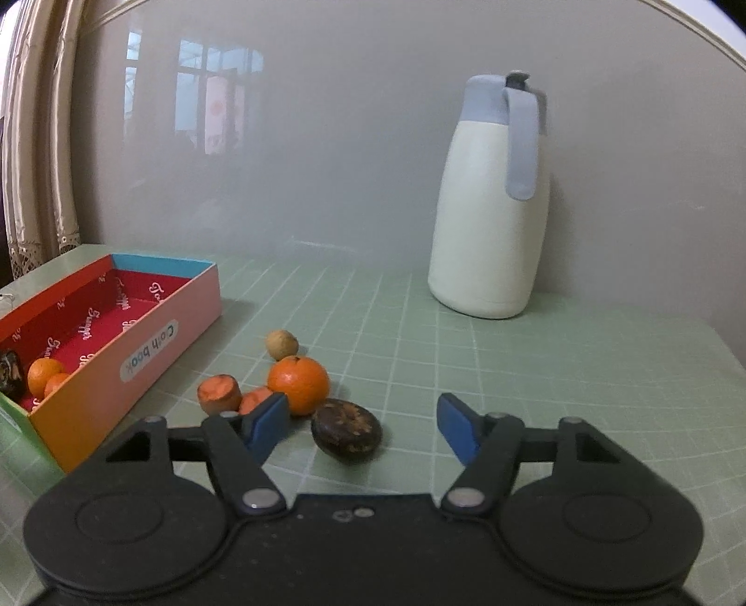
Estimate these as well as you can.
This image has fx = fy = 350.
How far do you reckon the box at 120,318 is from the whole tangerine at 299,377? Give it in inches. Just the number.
10

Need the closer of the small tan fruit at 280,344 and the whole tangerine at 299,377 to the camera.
whole tangerine

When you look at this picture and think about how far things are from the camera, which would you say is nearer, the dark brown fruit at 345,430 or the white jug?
dark brown fruit

